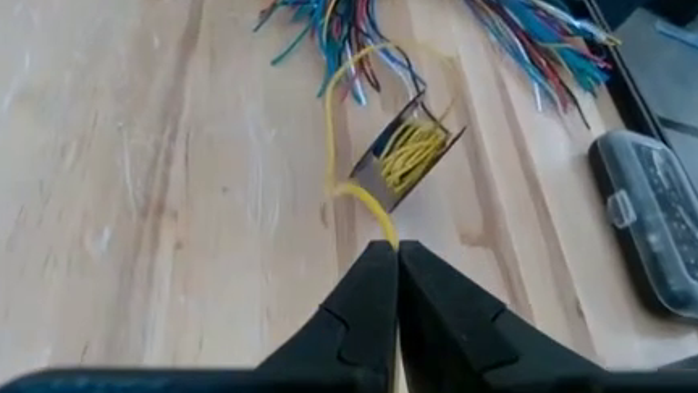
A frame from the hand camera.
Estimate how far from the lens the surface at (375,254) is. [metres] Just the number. 0.095
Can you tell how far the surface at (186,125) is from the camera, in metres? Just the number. 0.298
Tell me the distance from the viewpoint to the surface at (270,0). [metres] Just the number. 0.383
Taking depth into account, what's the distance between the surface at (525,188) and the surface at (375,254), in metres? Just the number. 0.323
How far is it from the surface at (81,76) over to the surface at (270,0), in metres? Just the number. 0.154
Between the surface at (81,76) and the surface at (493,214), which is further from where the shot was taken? surface at (493,214)
